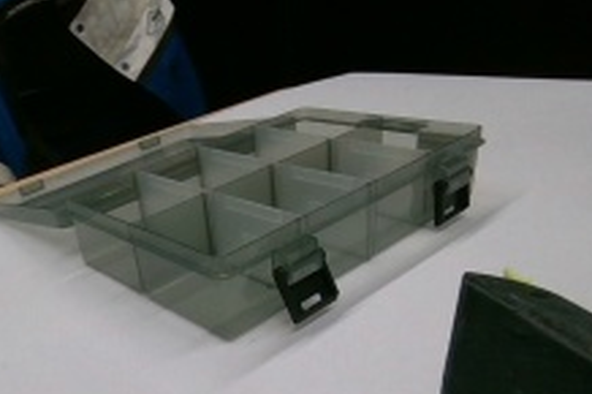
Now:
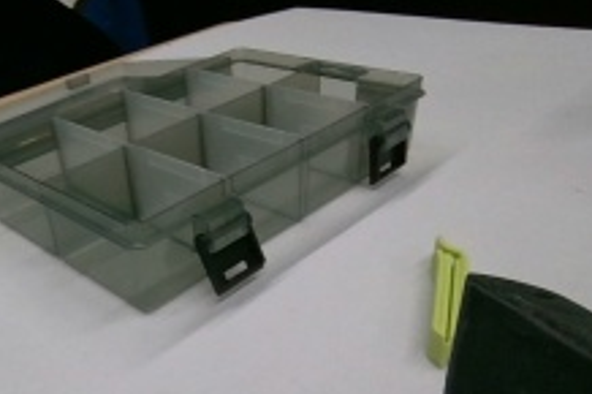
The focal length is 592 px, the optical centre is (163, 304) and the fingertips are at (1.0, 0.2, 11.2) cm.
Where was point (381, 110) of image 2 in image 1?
[444, 156]
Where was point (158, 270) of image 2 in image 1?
[238, 302]
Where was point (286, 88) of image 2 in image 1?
[350, 140]
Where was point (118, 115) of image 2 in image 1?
[192, 169]
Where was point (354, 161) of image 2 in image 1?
[418, 205]
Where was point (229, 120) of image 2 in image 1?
[298, 169]
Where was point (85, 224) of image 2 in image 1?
[173, 259]
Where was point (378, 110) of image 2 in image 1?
[441, 156]
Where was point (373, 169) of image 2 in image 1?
[437, 212]
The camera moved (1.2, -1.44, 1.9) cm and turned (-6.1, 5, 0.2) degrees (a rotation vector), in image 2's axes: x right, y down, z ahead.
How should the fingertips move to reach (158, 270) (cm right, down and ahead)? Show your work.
In image 1: (238, 302)
Lens distortion: small
With the camera's turn undone = (238, 302) rotated by (6.1, -5, -0.2) degrees = (186, 239)
Disparity in y = 239 - 270 = -31 px
Pixels from centre = 239 - 304 = -65 px
Depth = (focal length * move down - pixels from centre * move ahead) / disparity = (592 * (-1.44) - (-65) * 1.9) / (-31) = (-852.48 - (-123.5)) / (-31) = -728.98 / (-31) = 23.5 cm
Right of the camera = (x - centre x) * depth / focal length = (158 - 163) * 23.5 / 592 = -0.2 cm
Down from the camera = (y - centre y) * depth / focal length = (270 - 304) * 23.5 / 592 = -1.3 cm
From the fingertips = (right, down, depth) - fingertips = (-0.2, -1.3, 23.5) - (1.0, 0.2, 11.2) = (-1.2, -1.5, 12.3) cm
Would the fingertips close on that exact spot? no
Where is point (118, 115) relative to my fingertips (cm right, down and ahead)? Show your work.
In image 1: (192, 169)
Lens distortion: small
With the camera's turn undone = (192, 169) rotated by (6.1, -5, -0.2) degrees = (140, 101)
Disparity in x = 140 - 118 = 22 px
Pixels from centre = 140 - 163 = -23 px
Depth = (focal length * move right - pixels from centre * move ahead) / disparity = (592 * 1.2 - (-23) * 1.9) / 22 = (710.4 - (-43.7)) / 22 = 754.1 / 22 = 34.3 cm
Right of the camera = (x - centre x) * depth / focal length = (118 - 163) * 34.3 / 592 = -2.6 cm
Down from the camera = (y - centre y) * depth / focal length = (115 - 304) * 34.3 / 592 = -11.0 cm
From the fingertips = (right, down, depth) - fingertips = (-2.6, -11.0, 34.3) - (1.0, 0.2, 11.2) = (-3.6, -11.2, 23.1) cm
Would the fingertips close on that exact spot? no
